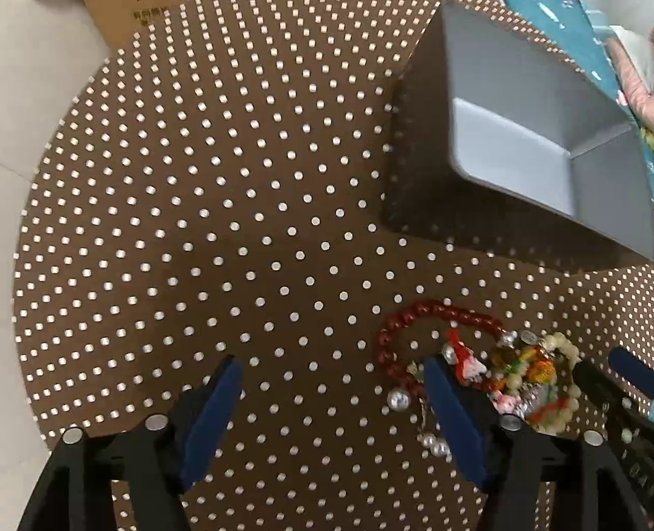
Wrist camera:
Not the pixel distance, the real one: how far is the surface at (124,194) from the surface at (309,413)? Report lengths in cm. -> 12.5cm
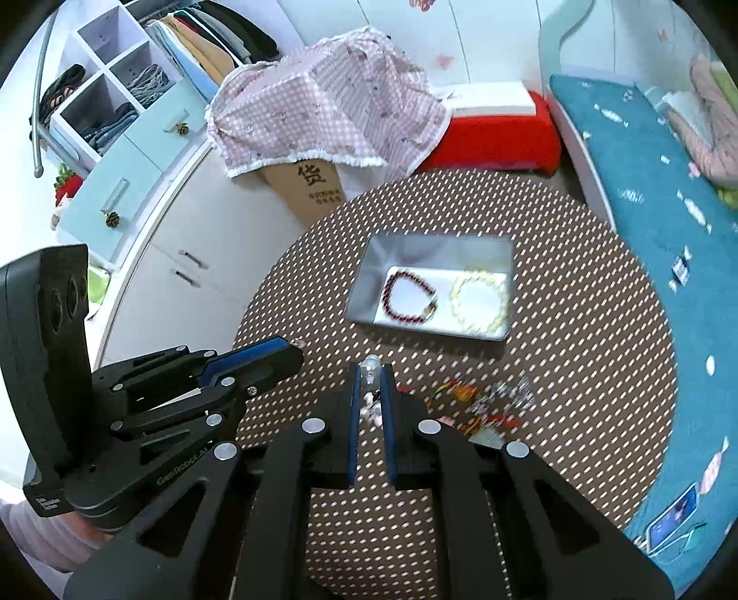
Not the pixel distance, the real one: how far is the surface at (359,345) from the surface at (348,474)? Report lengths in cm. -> 22.4cm
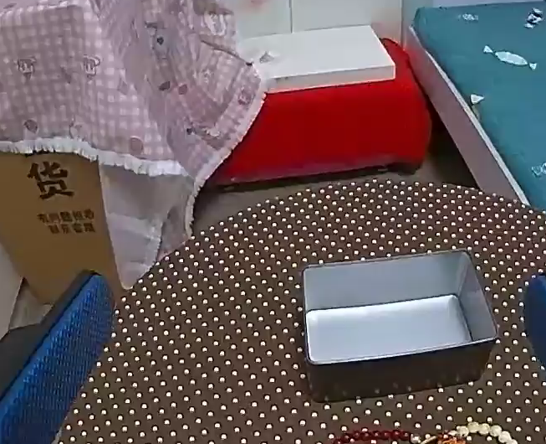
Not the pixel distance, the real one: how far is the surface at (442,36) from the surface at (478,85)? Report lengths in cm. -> 26.3cm
